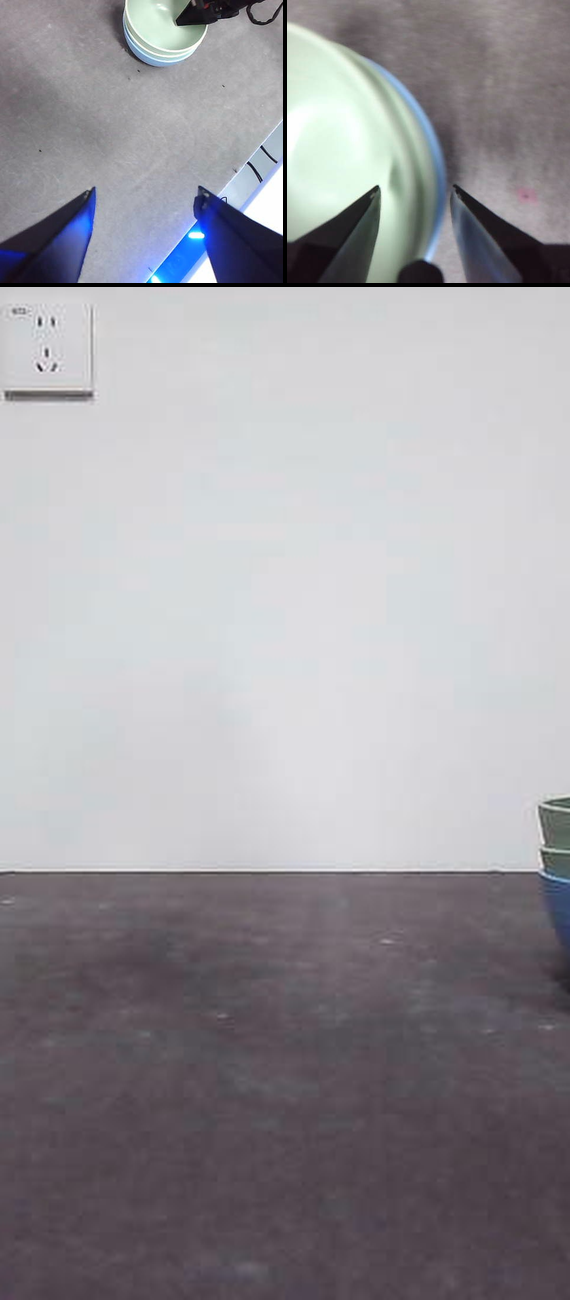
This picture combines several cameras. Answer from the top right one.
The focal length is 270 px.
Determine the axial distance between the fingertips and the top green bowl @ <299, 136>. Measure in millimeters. 53 millimeters
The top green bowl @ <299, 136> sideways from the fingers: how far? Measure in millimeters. left: 79 millimeters
